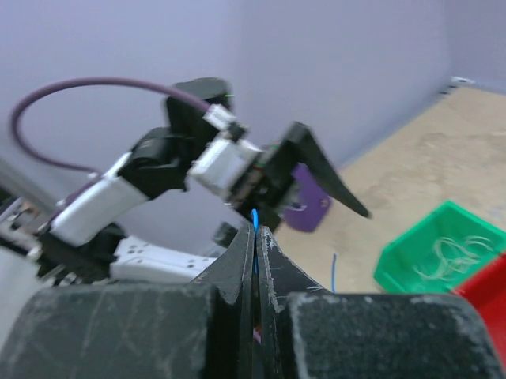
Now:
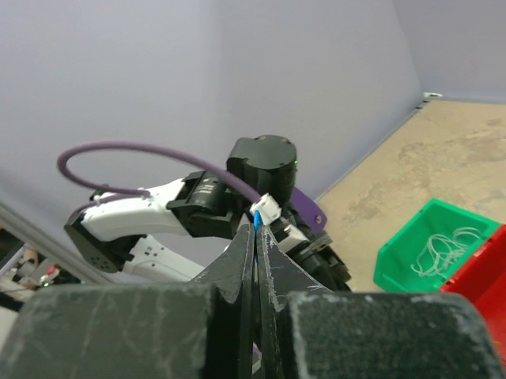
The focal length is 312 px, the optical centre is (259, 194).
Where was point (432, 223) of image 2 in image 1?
[442, 225]
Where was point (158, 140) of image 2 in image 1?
hidden
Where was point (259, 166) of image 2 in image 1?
moved
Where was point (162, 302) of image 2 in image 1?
on the gripper
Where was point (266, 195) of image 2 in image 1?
moved
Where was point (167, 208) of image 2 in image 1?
moved
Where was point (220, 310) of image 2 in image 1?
on the gripper
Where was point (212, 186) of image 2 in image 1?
moved
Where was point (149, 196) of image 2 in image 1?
moved
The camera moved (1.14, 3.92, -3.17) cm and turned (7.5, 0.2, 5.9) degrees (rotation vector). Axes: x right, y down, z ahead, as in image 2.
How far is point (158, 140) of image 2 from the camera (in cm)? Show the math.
Same point in image 1: hidden, so can't triangulate
Depth ≈ 72.4 cm
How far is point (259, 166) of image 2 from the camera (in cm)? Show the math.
Same point in image 1: it moved, so can't triangulate
Depth ≈ 29.1 cm
